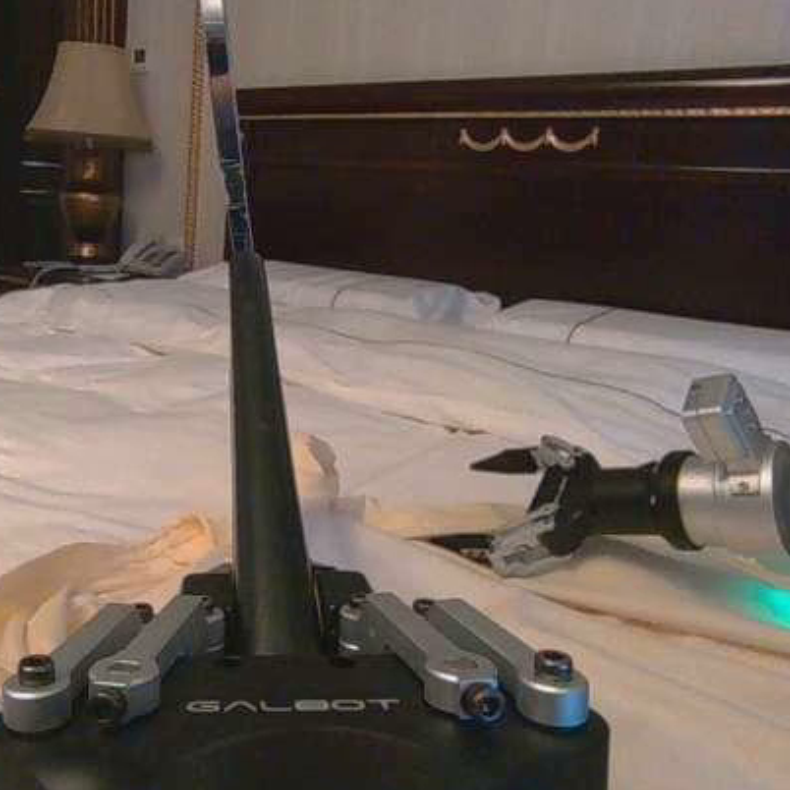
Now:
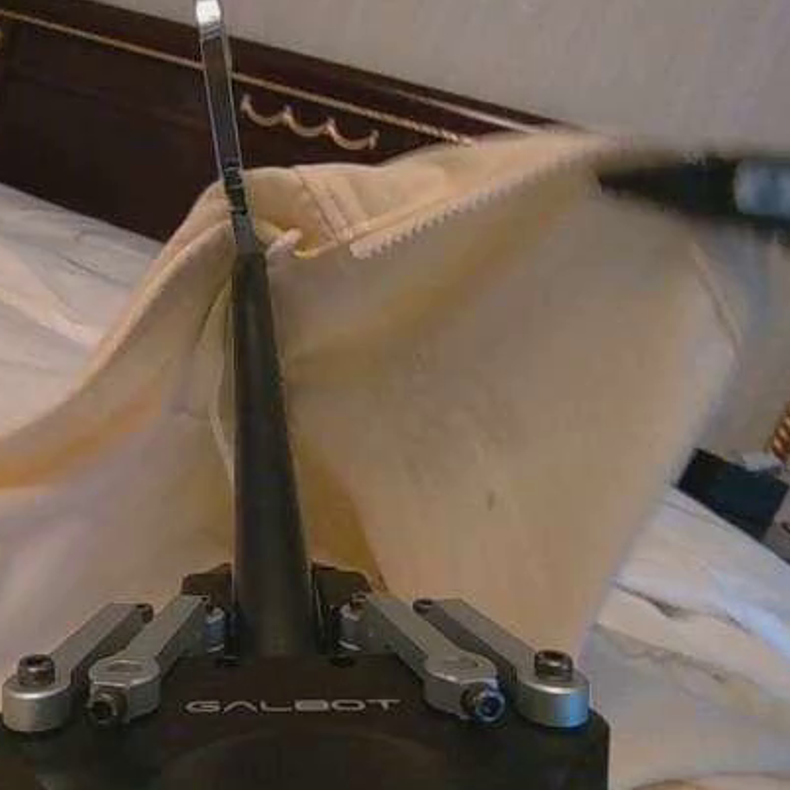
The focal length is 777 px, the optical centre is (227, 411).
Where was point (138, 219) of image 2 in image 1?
[385, 262]
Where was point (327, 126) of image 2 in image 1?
[546, 136]
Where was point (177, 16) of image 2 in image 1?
[387, 77]
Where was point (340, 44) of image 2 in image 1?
[545, 56]
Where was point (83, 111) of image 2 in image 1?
[322, 181]
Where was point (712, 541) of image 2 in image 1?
out of view
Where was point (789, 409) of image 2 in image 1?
out of view
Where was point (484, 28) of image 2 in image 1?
out of view
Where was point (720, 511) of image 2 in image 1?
out of view
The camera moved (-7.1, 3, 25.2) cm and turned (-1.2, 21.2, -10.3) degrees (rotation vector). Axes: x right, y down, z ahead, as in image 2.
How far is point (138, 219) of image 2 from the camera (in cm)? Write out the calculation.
Match in image 1: (385, 262)
Lens distortion: small
With the camera's turn undone = (385, 262) rotated by (1.2, -21.2, 10.3) degrees = (121, 251)
Disparity in y = 251 − 219 = 32 px
Pixels from centre = 251 − 411 = -160 px
Depth = (focal length × move down − pixels from centre × move ahead) / disparity = (777 × 3 − (-160) × 25.2) / 32 = (2331 − (-4032)) / 32 = 6363 / 32 = 198.8 cm
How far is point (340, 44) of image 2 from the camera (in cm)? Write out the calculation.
Match in image 1: (545, 56)
Lens distortion: small
With the camera's turn undone = (545, 56) rotated by (1.2, -21.2, 10.3) degrees = (298, 101)
Disparity in y = 101 − 44 = 57 px
Pixels from centre = 101 − 411 = -310 px
Depth = (focal length × move down − pixels from centre × move ahead) / disparity = (777 × 3 − (-310) × 25.2) / 57 = (2331 − (-7812)) / 57 = 10143 / 57 = 177.9 cm
